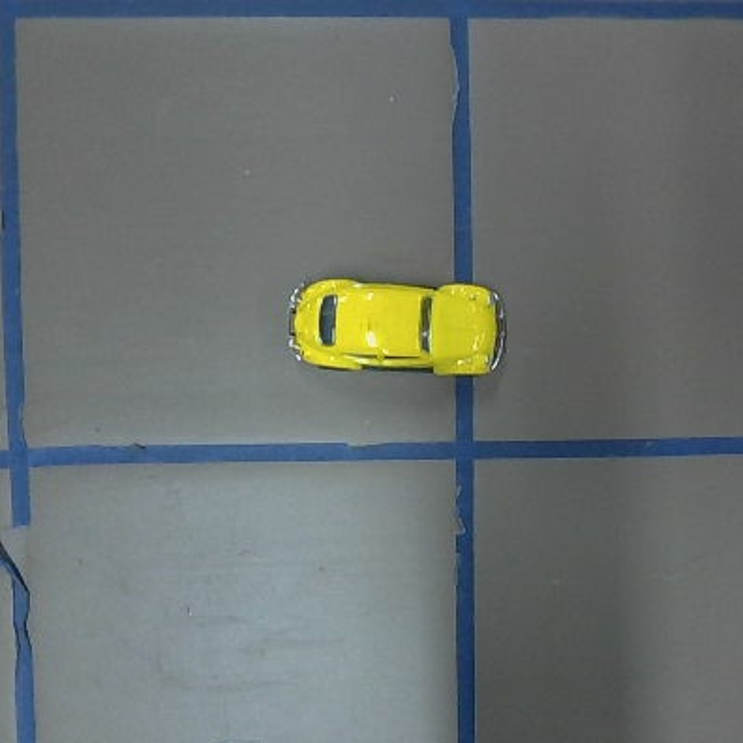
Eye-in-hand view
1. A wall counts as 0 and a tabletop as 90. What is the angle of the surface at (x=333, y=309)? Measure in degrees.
71°
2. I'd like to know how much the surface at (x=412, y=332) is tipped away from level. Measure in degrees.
9°
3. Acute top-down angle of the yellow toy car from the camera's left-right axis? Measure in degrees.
2°
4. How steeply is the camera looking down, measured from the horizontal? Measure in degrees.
86°
